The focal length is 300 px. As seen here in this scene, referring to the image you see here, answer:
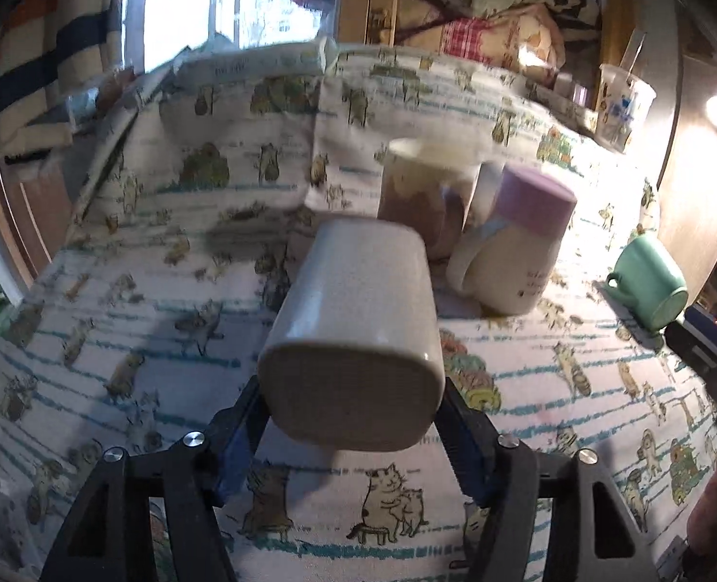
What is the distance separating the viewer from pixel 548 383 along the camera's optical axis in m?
0.17

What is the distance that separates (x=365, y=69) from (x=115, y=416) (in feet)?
1.64

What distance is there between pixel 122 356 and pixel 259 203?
236 millimetres

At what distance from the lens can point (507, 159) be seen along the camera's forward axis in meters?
0.35

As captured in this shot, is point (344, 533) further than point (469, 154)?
No

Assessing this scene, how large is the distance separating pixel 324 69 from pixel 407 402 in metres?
0.37

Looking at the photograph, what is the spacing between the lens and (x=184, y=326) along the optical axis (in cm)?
18.2

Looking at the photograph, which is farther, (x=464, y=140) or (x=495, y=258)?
(x=464, y=140)

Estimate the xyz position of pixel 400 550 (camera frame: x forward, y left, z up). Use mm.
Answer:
(96, -21, -118)

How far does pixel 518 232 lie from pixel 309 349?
0.18 meters

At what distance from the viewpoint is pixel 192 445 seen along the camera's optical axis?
0.06 m

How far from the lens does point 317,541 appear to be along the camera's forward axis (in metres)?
0.10

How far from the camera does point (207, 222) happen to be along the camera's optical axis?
0.986ft

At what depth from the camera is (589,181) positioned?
0.35 m

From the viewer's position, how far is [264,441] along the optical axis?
132 mm

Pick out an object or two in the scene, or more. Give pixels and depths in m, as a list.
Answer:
- beige square-sided cup [355, 329]: 0.080 m
- cat-print cloth [157, 320]: 0.185 m

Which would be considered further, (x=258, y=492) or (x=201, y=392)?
(x=201, y=392)

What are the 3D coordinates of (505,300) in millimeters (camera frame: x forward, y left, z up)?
(214, -116, -7)
